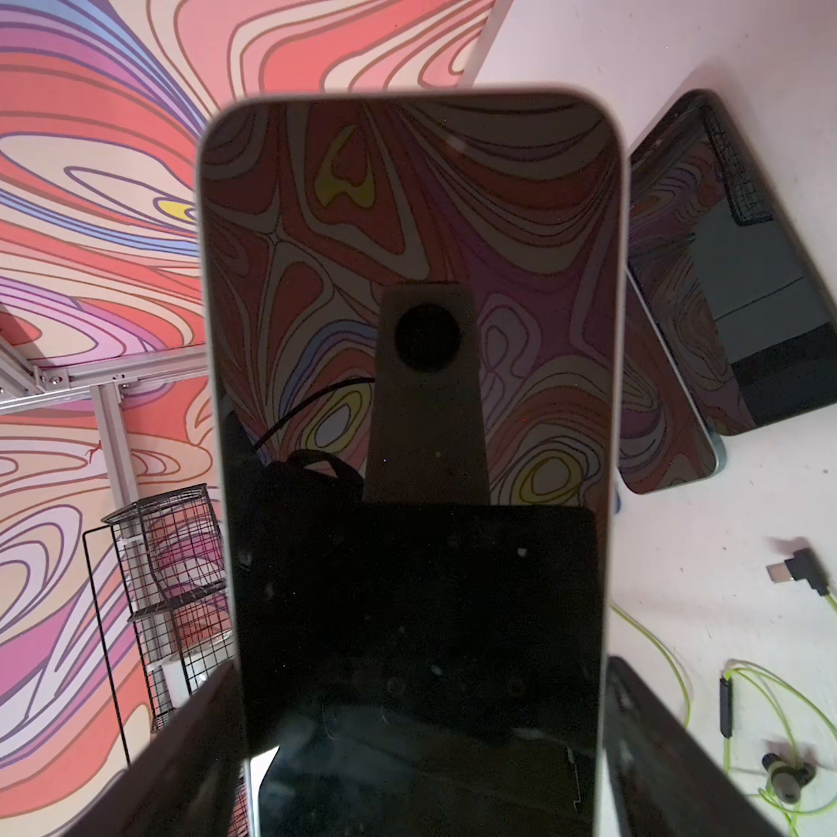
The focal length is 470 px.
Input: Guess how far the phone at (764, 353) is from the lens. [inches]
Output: 8.8in
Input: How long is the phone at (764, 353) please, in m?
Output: 0.151m
